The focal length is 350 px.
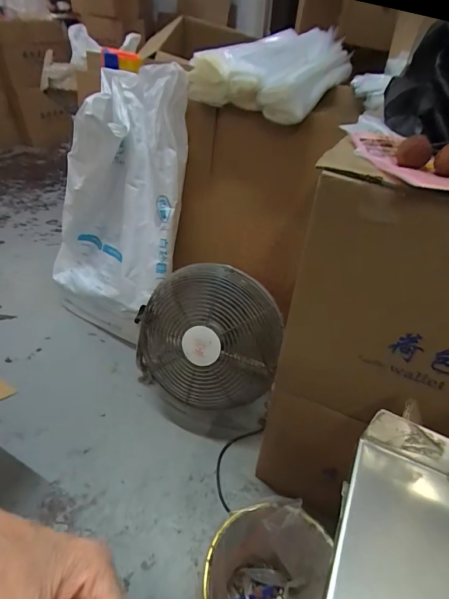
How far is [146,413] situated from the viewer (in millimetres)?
997

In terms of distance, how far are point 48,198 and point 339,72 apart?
1.67 m

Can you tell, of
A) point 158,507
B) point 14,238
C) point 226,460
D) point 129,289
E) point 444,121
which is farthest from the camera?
point 14,238

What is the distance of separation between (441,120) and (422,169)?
8.9 cm

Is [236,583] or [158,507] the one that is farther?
[158,507]

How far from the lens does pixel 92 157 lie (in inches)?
36.82

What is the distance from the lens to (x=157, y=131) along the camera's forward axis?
2.781ft

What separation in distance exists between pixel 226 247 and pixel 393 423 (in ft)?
3.03

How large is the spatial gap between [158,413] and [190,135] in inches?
30.47

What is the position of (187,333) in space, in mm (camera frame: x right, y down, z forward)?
(-89, 81, 838)

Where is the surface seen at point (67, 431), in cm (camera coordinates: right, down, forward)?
(-42.6, 35.8, 93.9)

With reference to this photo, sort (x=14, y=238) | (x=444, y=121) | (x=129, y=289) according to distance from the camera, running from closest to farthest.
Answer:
(x=444, y=121) < (x=129, y=289) < (x=14, y=238)

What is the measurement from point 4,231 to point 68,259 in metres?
0.69

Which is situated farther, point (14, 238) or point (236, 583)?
point (14, 238)

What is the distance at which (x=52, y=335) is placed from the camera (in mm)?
1169

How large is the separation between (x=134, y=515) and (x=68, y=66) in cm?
126.4

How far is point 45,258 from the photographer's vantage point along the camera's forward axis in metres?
1.51

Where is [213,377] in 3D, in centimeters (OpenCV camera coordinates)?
(-2.8, 19.1, 84.5)

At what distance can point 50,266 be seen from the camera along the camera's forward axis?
1452 millimetres

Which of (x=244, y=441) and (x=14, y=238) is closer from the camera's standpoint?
(x=244, y=441)

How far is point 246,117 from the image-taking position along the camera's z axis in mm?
803

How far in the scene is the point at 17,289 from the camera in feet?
4.31

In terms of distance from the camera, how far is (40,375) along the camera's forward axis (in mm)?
1072
